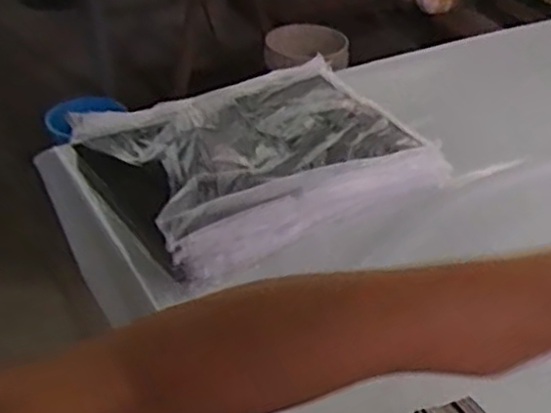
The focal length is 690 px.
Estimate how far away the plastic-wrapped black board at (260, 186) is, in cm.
87.8
